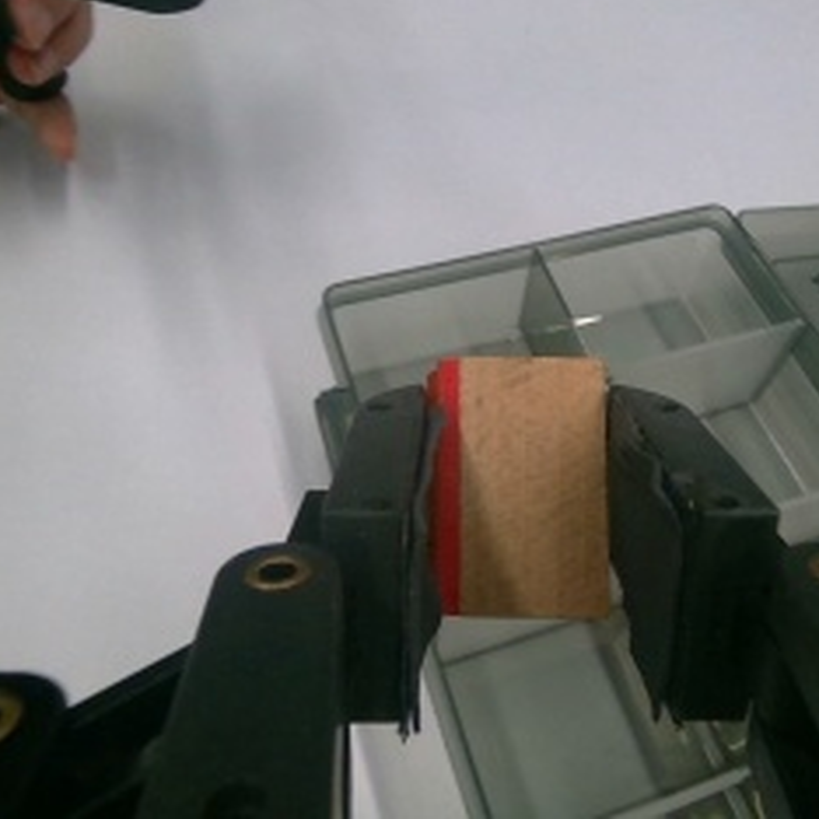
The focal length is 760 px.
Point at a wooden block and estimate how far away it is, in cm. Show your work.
Location: (519, 519)
Edges: (519, 358), (519, 614)
Apparent size = 614 - 358 = 256 px
Physical size: about 3.0 cm
Depth = focal length * physical size / apparent size = 760 * 3.0 / 256 = 8.9 cm
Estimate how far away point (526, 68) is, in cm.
34.0
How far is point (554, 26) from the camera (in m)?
0.36
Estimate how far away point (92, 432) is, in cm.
23.1
